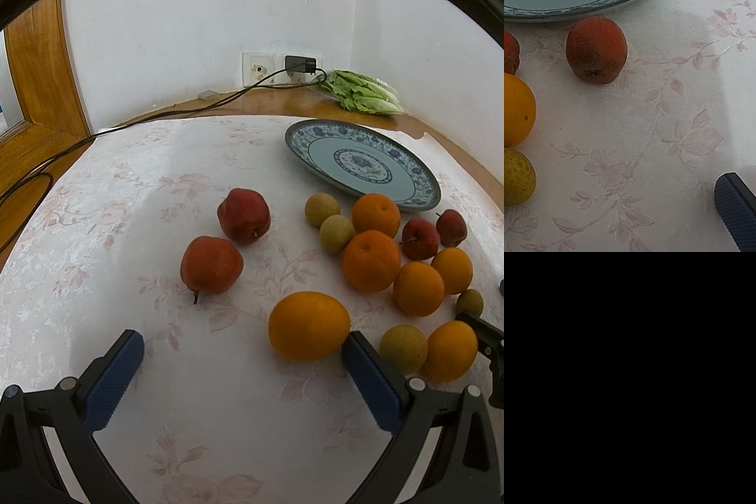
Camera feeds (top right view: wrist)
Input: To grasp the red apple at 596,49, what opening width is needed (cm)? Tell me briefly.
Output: Approximately 3.0 centimetres.
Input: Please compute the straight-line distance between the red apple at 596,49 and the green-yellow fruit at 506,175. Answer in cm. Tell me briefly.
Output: Around 6.7 centimetres, point to point.
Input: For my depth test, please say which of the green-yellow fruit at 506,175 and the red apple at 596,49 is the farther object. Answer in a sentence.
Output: The red apple is further away.
